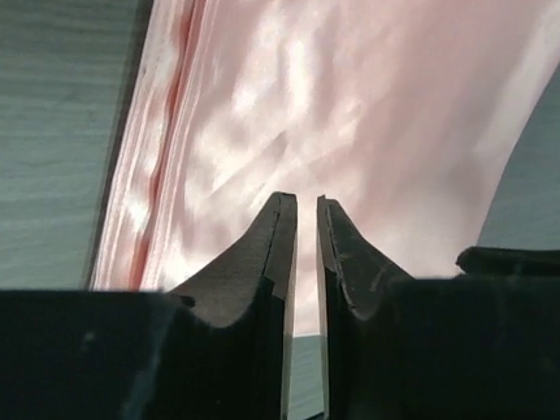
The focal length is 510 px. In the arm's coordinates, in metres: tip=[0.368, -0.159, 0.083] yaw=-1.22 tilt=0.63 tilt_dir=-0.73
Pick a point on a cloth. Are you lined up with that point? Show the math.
Cloth: at (370, 12)
Where the gripper would land if lowered vertically: (207, 104)
Offset right in the picture ≈ 0.076 m
Offset up in the picture ≈ 0.022 m
Picture right, in the arm's axes = (cos(yaw), sin(yaw)) = (cos(-1.22), sin(-1.22)) = (0.344, -0.939)
Picture up, in the arm's axes = (-sin(yaw), cos(yaw)) = (0.939, 0.344)
Move = offset right × picture right + offset up × picture up = 0.076 × (0.344, -0.939) + 0.022 × (0.939, 0.344) = (0.047, -0.064) m
New position = tip + move = (0.368, -0.159) + (0.047, -0.064) = (0.415, -0.223) m
Length of the move = √(0.047² + (-0.064)²) = 0.079 m
Lined up (within 0.02 m)? 0.079 ≥ 0.02, so no
